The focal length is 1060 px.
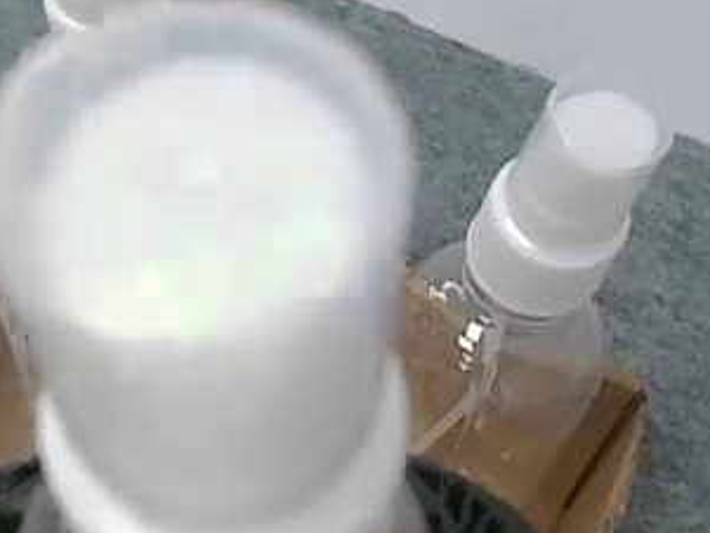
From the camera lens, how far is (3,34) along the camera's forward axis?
0.45m

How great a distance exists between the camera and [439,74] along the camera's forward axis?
46.6 cm

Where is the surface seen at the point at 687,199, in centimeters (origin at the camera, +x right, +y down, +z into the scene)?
(12.3, -2.5, 40.5)

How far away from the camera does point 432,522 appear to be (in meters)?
0.11

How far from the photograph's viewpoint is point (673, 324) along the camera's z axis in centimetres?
36.9

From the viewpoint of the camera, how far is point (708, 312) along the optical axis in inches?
14.71

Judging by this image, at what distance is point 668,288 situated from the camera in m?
0.38

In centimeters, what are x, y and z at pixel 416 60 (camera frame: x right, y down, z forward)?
(2.7, -9.1, 47.1)

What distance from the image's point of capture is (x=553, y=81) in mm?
467

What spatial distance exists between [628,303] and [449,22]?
0.555ft

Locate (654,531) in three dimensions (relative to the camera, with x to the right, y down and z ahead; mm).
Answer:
(87, 77, 319)

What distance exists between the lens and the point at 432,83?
1.515 ft

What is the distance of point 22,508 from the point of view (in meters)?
0.11
